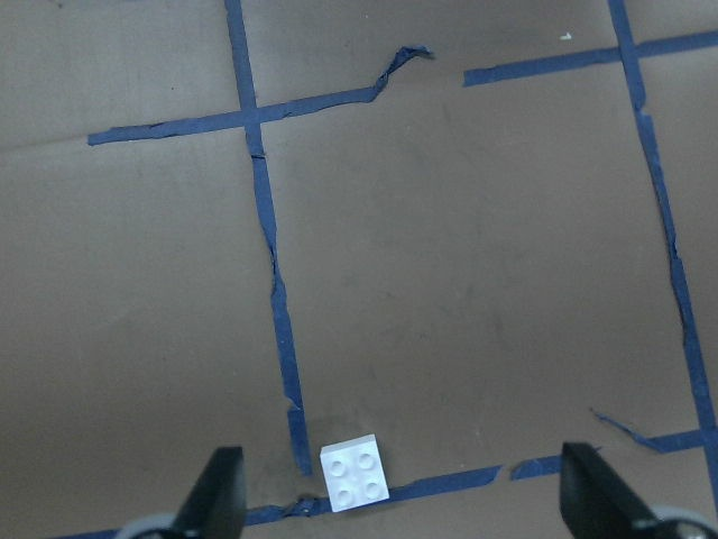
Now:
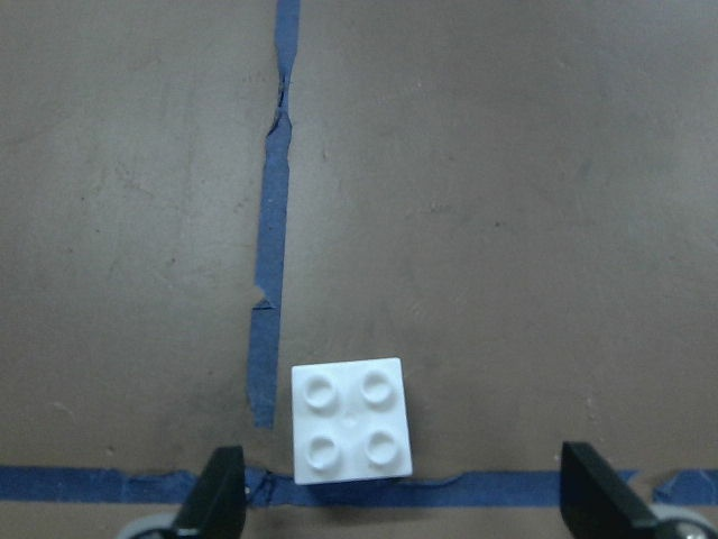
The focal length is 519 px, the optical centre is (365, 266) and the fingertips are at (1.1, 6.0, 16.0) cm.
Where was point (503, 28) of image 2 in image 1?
[411, 188]
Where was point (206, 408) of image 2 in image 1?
[274, 471]
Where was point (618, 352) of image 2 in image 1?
[492, 403]
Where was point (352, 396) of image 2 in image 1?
[354, 466]
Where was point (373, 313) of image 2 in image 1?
[356, 403]
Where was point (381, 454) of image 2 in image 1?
[373, 492]
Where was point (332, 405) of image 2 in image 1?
[345, 473]
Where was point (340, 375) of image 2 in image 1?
[346, 456]
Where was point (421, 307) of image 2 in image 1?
[382, 394]
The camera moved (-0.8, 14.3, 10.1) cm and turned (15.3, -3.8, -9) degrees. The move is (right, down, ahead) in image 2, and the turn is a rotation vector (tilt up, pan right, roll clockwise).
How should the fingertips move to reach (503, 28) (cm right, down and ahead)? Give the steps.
Match in image 1: (411, 188)
Lens distortion: small
With the camera's turn undone = (411, 188) rotated by (-15.3, 3.8, 9) degrees = (447, 338)
Shift in y = 338 - 28 = 310 px
Pixels from centre = 338 - 266 = 72 px
Depth = (focal length * move down - pixels from centre * move ahead) / shift = (519 * 14.3 - 72 * 10.1) / 310 = (7421.7 - 727.2) / 310 = 6694.5 / 310 = 21.6 cm
Right of the camera = (x - centre x) * depth / focal length = (503 - 365) * 21.6 / 519 = 5.7 cm
Down from the camera = (y - centre y) * depth / focal length = (28 - 266) * 21.6 / 519 = -9.9 cm
From the fingertips = (right, down, depth) - fingertips = (5.7, -9.9, 21.6) - (1.1, 6.0, 16.0) = (4.6, -15.9, 5.6) cm
Would closing now pinch that exact spot? no
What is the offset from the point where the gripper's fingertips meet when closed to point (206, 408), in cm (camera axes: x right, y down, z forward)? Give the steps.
Match in image 1: (274, 471)
Lens distortion: small
With the camera's turn undone = (274, 471) rotated by (-15.3, 3.8, 9) degrees = (251, 632)
Shift in y = 632 - 408 = 224 px
Pixels from centre = 632 - 266 = 366 px
Depth = (focal length * move down - pixels from centre * move ahead) / shift = (519 * 14.3 - 366 * 10.1) / 224 = (7421.7 - 3696.6) / 224 = 3725.1 / 224 = 16.6 cm
Right of the camera = (x - centre x) * depth / focal length = (206 - 365) * 16.6 / 519 = -5.1 cm
Down from the camera = (y - centre y) * depth / focal length = (408 - 266) * 16.6 / 519 = 4.5 cm
From the fingertips = (right, down, depth) - fingertips = (-5.1, 4.5, 16.6) - (1.1, 6.0, 16.0) = (-6.2, -1.5, 0.6) cm
Would closing now pinch that exact spot? no
